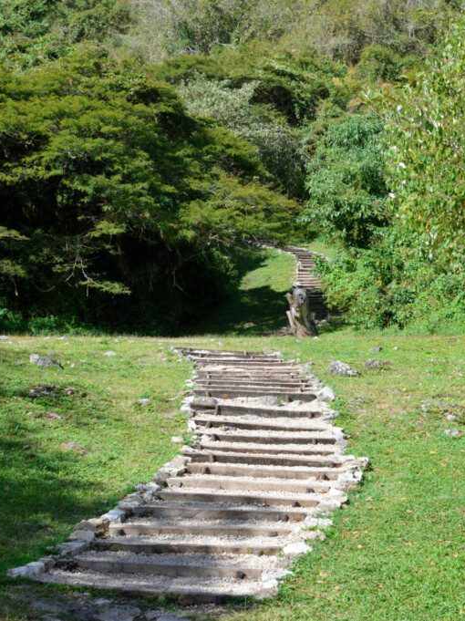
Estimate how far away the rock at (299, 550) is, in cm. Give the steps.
Edge pixels: (283, 554), (307, 544)
Real size ≈ 25.4 cm
Size in the image = √((307 - 283)² + (554 - 544)²) = 26 px
Focal length ≈ 790 px
Depth = focal length · real size / size in the image = 790 · 25.4 / 26 = 771.8 cm
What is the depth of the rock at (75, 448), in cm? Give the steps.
Edge pixels: (60, 444), (87, 452)
Real size ≈ 36.9 cm
Size in the image = √((87 - 60)² + (452 - 444)²) = 28 px
Depth = focal length · real size / size in the image = 790 · 36.9 / 28 = 1041.1 cm
